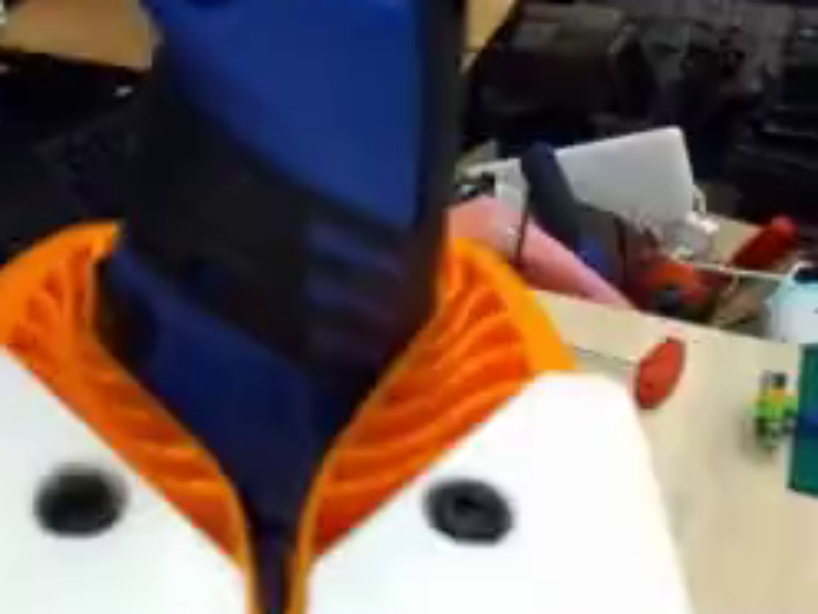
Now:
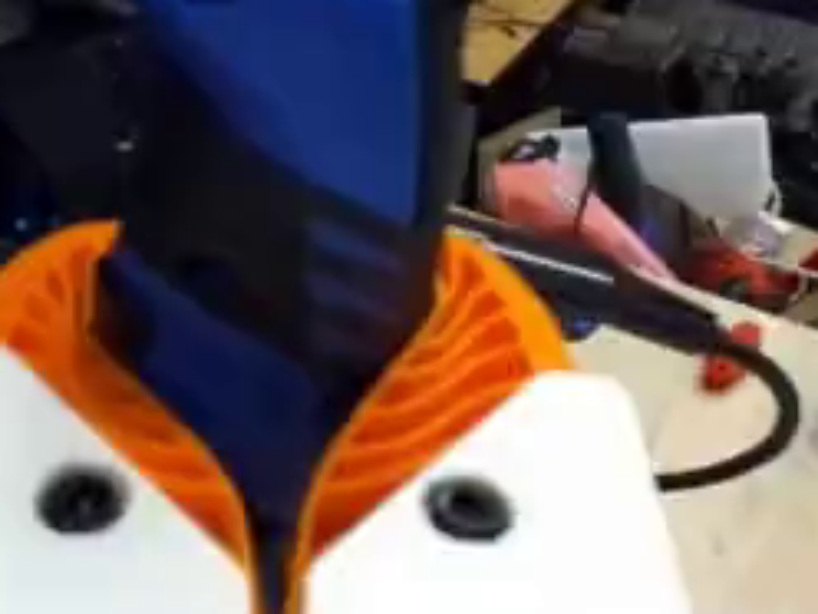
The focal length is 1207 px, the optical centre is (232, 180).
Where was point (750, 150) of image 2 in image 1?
[670, 163]
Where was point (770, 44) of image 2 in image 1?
[715, 11]
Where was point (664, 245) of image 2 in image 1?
[602, 261]
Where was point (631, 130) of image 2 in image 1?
[559, 157]
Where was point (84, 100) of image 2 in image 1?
[52, 201]
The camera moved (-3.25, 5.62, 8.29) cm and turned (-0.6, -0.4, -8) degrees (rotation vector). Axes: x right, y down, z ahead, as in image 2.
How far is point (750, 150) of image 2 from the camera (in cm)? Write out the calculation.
In image 1: (670, 163)
Lens distortion: small
Without the rotation = (670, 163) rotated by (0.6, 0.4, 8) degrees = (678, 212)
Shift in x = 678 - 750 = -72 px
Pixels from centre = 678 - 232 = 446 px
Depth = (focal length * move right - pixels from centre * move ahead) / shift = (1207 * (-3.25) - 446 * 8.29) / (-72) = (-3922.75 - 3697.34) / (-72) = -7620.09 / (-72) = 105.8 cm
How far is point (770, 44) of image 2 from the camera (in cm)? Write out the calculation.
In image 1: (715, 11)
Lens distortion: small
Without the rotation = (715, 11) rotated by (0.6, 0.4, 8) degrees = (745, 67)
Shift in x = 745 - 770 = -25 px
Pixels from centre = 745 - 232 = 513 px
Depth = (focal length * move right - pixels from centre * move ahead) / shift = (1207 * (-3.25) - 513 * 8.29) / (-25) = (-3922.75 - 4252.77) / (-25) = -8175.52 / (-25) = 327.0 cm
